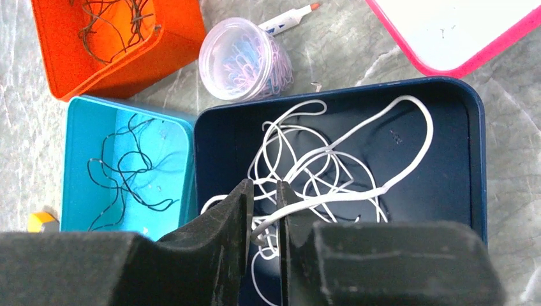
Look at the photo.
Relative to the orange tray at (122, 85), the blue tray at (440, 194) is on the right in the image.
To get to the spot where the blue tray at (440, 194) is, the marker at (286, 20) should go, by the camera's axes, 103 mm right, 136 mm down and 38 mm back.
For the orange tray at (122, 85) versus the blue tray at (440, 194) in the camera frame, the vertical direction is up.
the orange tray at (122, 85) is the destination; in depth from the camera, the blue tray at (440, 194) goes farther
